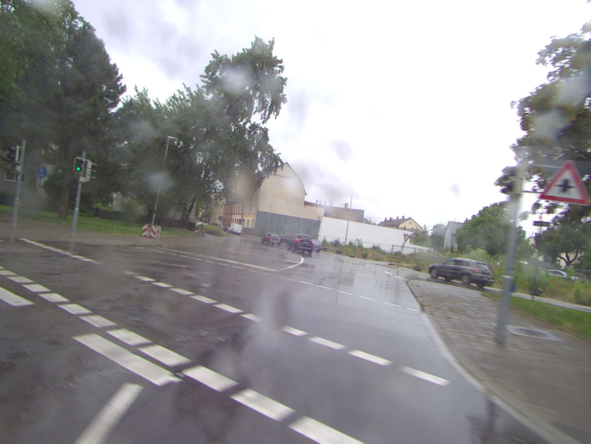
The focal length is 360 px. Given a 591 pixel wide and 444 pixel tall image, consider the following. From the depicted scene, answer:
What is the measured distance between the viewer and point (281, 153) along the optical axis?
1574 inches

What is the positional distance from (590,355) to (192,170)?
3624cm

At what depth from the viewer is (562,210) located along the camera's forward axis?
10567mm

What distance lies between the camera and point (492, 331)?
24.8 feet

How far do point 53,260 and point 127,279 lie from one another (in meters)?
2.74

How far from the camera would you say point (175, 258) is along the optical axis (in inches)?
522

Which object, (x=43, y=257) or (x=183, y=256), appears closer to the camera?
(x=43, y=257)

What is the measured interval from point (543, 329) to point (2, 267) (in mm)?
11854

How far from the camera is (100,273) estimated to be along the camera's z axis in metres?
7.97

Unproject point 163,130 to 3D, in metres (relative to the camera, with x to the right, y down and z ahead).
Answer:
(-12.34, -8.22, 34.59)

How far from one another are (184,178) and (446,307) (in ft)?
116

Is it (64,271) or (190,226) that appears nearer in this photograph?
(64,271)

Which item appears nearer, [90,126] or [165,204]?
[90,126]

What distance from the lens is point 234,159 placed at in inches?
1259

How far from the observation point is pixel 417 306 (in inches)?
409

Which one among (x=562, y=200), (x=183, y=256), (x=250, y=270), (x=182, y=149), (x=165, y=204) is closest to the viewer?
(x=562, y=200)

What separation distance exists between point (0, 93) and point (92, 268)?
55.8 feet

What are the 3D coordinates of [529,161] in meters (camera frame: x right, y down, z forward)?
(4.32, -1.07, 6.72)

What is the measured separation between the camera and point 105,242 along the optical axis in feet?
51.8

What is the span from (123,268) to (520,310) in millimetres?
11408

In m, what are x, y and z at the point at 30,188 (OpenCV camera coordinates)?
(-28.77, -3.48, 40.06)

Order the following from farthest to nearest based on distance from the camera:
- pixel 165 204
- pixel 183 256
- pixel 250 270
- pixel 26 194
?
1. pixel 26 194
2. pixel 165 204
3. pixel 183 256
4. pixel 250 270

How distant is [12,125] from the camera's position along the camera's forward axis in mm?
20702
